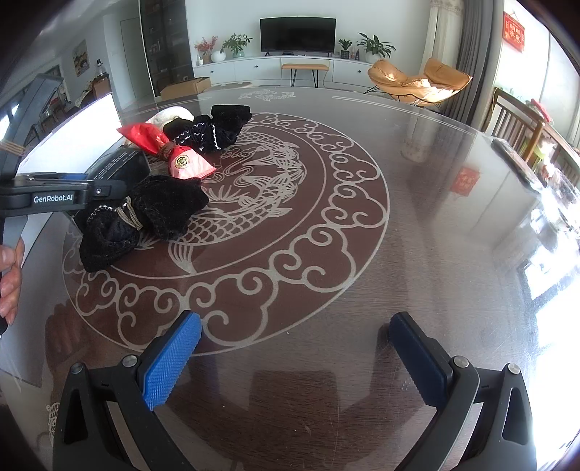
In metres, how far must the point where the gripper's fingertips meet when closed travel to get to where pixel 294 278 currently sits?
0.02

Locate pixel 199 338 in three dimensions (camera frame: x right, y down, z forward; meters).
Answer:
(-0.050, 0.048, 0.106)

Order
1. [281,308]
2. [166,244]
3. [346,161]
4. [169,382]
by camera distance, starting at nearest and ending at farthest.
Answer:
1. [169,382]
2. [281,308]
3. [166,244]
4. [346,161]

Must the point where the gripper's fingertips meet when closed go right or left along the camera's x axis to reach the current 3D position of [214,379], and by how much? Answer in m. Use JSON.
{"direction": "left", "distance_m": 0.041}

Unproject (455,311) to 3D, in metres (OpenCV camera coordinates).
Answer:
(0.105, 0.040, 0.113)

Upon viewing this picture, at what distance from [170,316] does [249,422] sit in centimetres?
7.4

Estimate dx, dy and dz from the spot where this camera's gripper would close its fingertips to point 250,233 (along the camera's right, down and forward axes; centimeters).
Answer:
(-3.0, -4.7, 2.1)

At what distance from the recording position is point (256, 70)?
1991 mm

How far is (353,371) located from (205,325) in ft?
0.27

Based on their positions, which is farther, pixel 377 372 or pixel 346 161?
pixel 346 161

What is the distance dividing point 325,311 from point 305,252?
0.04 meters

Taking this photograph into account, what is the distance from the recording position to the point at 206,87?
2085 millimetres

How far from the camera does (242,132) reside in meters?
0.25

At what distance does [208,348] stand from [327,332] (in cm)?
6.4

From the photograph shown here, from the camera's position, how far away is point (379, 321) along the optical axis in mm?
113

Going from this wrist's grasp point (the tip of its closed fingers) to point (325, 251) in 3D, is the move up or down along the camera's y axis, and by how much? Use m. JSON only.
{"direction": "up", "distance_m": 0.035}

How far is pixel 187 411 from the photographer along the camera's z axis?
0.271 feet

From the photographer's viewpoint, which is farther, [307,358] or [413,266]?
[413,266]

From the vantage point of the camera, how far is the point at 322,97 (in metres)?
0.34

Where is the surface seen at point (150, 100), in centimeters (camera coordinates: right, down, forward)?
(-226.1, -235.4, 240.2)

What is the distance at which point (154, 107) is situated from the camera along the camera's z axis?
405 millimetres

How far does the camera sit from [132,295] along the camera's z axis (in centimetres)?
12.0

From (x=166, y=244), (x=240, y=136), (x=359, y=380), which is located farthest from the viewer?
(x=240, y=136)

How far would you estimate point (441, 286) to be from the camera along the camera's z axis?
125 millimetres

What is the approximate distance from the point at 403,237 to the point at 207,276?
136 mm

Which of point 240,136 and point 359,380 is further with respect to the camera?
point 240,136

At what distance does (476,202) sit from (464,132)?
0.30m
